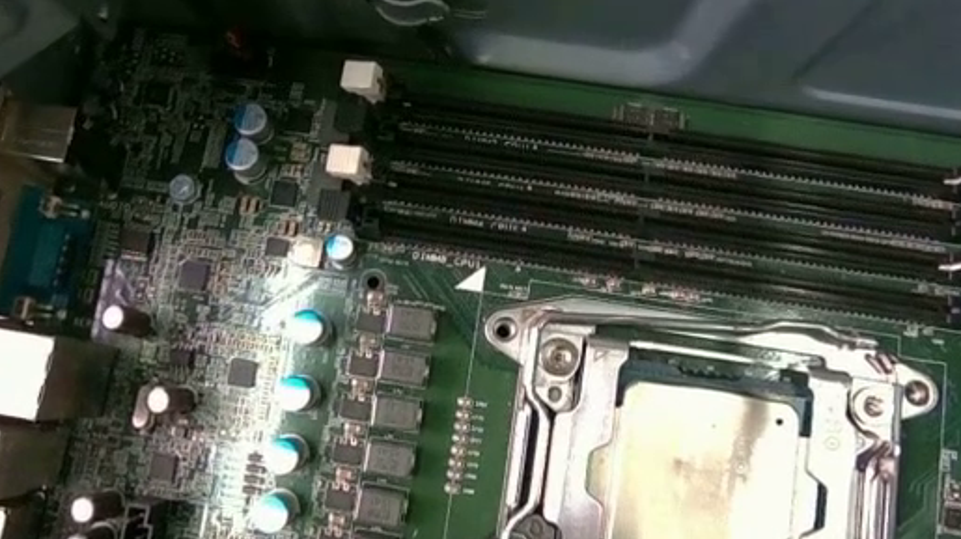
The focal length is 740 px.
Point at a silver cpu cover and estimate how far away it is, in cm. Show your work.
Position in the image: (704, 465)
Edges: (508, 470), (893, 511)
Span in pixels = sqrt((893 - 508)^2 + (511 - 470)^2) = 387 px
True span ≈ 8.3 cm
Distance from the camera = focal length * true span / span in pixels = 740 * 8.3 / 387 = 15.9 cm
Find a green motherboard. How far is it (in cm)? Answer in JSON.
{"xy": [224, 263], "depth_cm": 17.8}
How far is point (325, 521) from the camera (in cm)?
16.7
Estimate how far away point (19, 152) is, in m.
0.16
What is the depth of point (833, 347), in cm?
16.6
